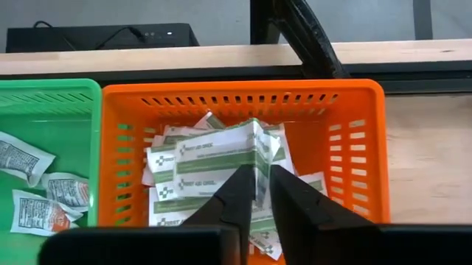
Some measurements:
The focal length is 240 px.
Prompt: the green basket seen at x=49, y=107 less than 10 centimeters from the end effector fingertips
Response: no

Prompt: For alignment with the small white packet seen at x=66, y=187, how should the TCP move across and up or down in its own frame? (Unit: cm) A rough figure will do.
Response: left 14 centimeters, down 4 centimeters

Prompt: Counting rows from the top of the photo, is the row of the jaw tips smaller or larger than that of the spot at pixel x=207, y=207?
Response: smaller

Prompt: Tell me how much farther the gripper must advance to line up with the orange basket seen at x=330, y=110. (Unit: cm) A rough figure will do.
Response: 5 centimeters

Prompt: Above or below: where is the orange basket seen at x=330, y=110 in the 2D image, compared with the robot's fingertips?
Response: above

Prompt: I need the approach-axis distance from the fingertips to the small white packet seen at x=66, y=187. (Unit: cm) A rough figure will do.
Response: 5 centimeters

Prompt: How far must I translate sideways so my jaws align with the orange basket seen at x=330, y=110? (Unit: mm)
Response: right 47 millimeters

